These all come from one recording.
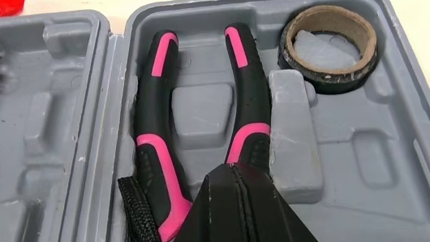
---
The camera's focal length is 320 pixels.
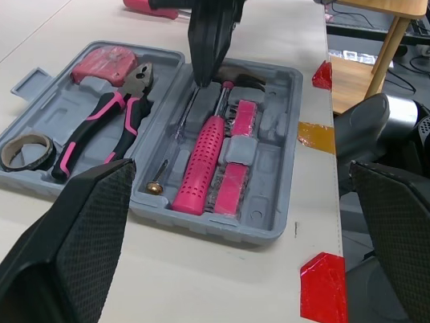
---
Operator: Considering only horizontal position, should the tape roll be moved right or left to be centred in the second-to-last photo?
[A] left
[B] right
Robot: [A]
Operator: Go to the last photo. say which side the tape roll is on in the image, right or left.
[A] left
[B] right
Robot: [A]
